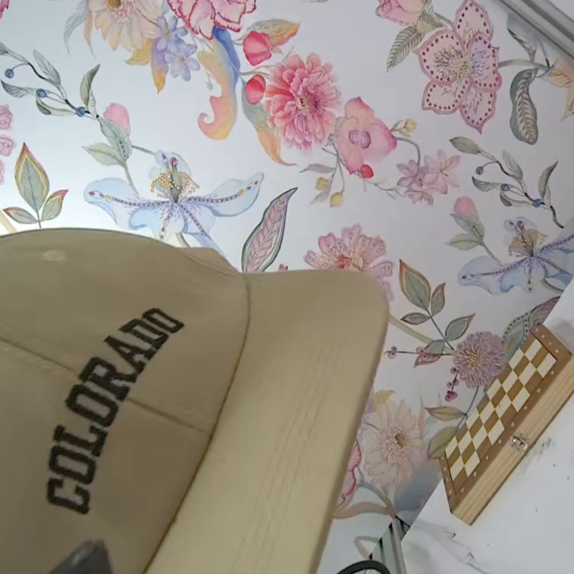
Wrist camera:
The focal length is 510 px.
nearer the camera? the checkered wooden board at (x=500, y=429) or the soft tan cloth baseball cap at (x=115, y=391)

It's the soft tan cloth baseball cap.

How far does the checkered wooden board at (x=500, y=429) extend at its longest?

I'd put the checkered wooden board at (x=500, y=429) at 23.7 centimetres.

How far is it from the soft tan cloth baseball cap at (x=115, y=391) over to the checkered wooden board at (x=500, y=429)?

Straight line: 54.4 centimetres.

